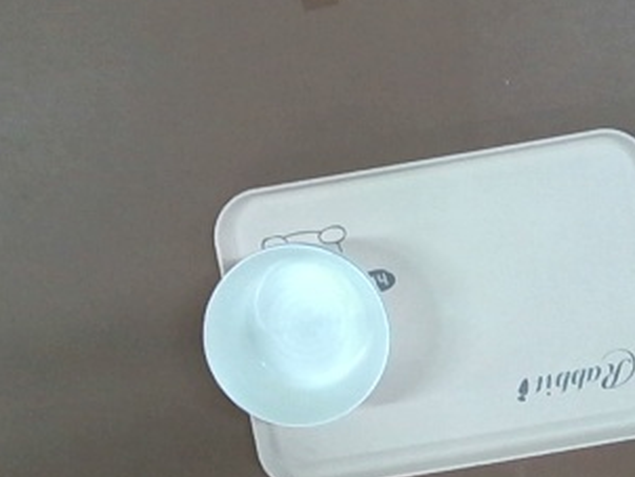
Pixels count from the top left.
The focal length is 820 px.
The distance between the lens and the surface at (17, 360) is 24.3 inches.
The distance between the lens and the surface at (522, 40) is 21.3 inches.
The distance between the lens and the surface at (593, 251) is 21.6 inches.
The distance between the lens and the surface at (274, 270) is 21.9 inches.
